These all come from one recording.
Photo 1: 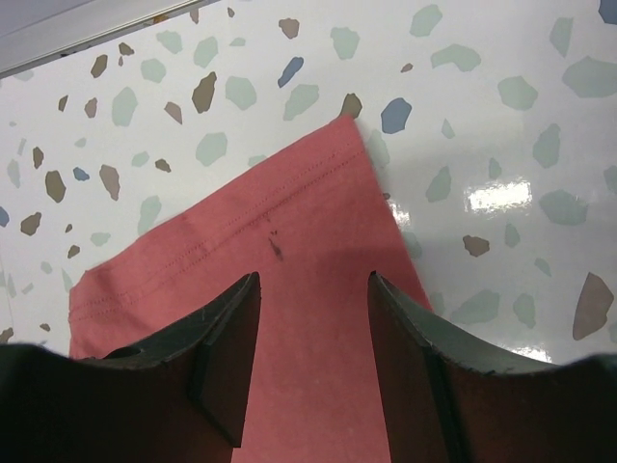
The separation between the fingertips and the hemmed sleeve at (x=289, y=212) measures 4.4 centimeters.
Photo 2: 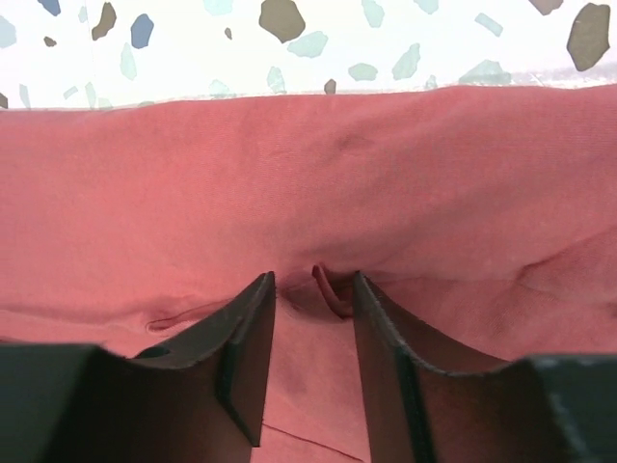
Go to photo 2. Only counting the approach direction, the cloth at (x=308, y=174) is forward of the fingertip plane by 2.9 centimeters.
